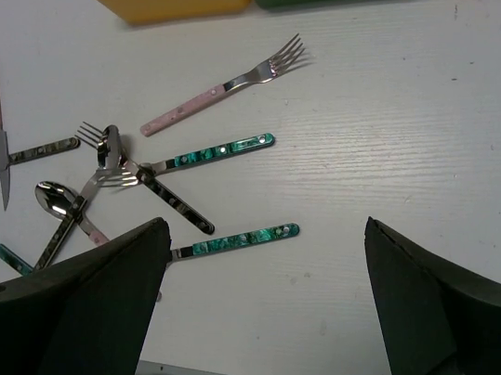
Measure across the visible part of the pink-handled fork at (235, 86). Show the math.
Actual size ≈ 20.3 cm
Opposite edges: (152, 135), (303, 46)
Size in pixels = √((303 - 152)² + (135 - 46)²) = 175 px
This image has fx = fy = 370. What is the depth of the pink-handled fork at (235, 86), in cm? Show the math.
Distance = focal length · actual size / size in pixels = 370 · 20.3 / 175 = 42.9 cm
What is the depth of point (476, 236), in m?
0.321
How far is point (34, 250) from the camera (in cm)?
46.2
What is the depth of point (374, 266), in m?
0.136
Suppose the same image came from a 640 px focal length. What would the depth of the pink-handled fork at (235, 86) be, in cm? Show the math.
Distance = focal length · actual size / size in pixels = 640 · 20.3 / 175 = 74.2 cm
